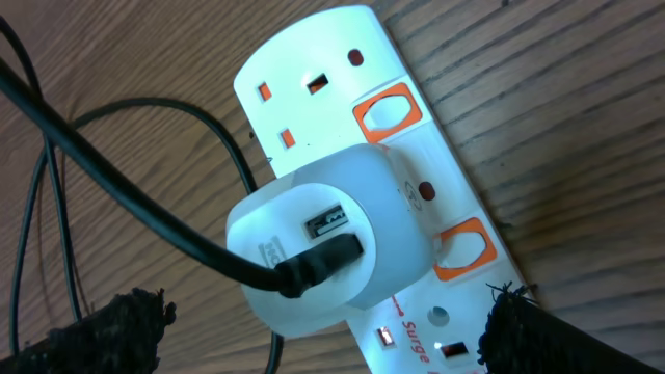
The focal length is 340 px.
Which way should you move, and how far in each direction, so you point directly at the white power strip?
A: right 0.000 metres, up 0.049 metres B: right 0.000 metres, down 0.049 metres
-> A
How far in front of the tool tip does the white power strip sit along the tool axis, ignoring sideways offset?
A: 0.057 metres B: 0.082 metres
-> A
